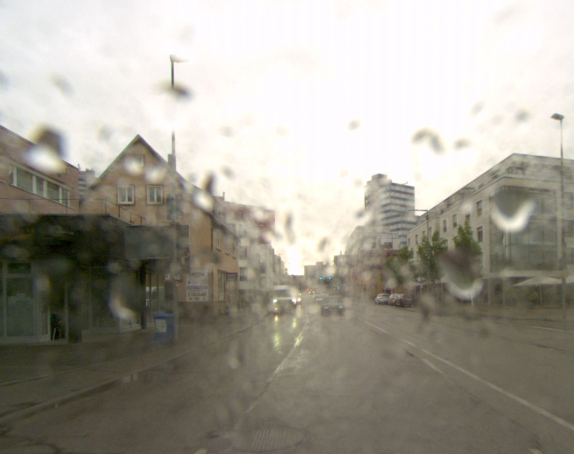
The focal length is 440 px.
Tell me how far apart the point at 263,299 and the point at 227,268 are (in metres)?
27.0

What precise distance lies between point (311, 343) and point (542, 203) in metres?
42.3

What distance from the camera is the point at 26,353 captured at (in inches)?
572

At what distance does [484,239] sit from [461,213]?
8.52 metres

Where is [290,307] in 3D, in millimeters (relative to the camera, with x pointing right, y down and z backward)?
(494, 6854, -36977)

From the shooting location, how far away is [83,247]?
52.2 ft

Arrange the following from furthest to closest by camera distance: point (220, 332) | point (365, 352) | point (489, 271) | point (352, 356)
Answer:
point (489, 271) > point (220, 332) > point (365, 352) > point (352, 356)

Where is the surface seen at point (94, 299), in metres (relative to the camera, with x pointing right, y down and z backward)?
(-8.03, 3.25, -19.84)

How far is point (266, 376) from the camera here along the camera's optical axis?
9226 millimetres

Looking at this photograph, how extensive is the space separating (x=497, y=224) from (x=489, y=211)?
8.00 feet

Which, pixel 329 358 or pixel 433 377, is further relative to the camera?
pixel 329 358

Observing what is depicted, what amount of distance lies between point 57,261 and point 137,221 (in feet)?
55.4

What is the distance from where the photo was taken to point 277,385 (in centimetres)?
812

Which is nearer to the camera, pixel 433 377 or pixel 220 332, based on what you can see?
pixel 433 377

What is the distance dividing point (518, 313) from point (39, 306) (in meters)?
32.3

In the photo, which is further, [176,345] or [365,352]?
[176,345]

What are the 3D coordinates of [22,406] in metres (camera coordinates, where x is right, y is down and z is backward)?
(-4.41, 3.09, -7.78)

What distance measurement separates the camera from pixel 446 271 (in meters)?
61.0

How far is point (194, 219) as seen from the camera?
107 feet

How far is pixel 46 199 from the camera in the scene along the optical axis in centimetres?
2641

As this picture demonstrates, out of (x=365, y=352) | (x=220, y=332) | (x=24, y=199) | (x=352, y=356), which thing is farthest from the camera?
(x=24, y=199)

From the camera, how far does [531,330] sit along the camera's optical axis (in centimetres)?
1714

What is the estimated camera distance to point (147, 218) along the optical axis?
108 ft
